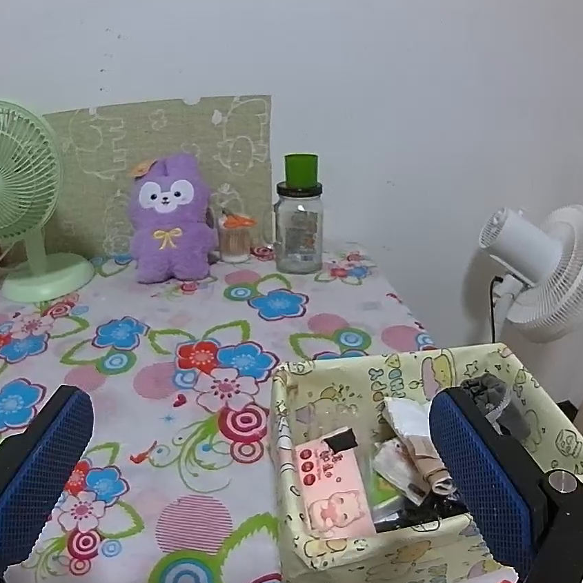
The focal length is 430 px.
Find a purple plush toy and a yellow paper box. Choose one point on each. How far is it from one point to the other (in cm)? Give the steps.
Purple plush toy: pixel (173, 239), depth ≈ 66.8 cm
Yellow paper box: pixel (414, 559), depth ≈ 17.9 cm
Gap in the image plane ≈ 30.3 cm
Depth gap = 66.8 − 17.9 = 48.9 cm
Total distance = √(gap in the image plane² + depth gap²) = √(30.3² + 48.9²) = 57.5 cm
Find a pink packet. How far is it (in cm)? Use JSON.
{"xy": [334, 494], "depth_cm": 24.0}
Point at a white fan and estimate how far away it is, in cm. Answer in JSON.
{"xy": [557, 263], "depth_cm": 67.4}
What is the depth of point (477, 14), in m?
0.671
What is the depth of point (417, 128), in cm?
76.5
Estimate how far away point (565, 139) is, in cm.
78.8
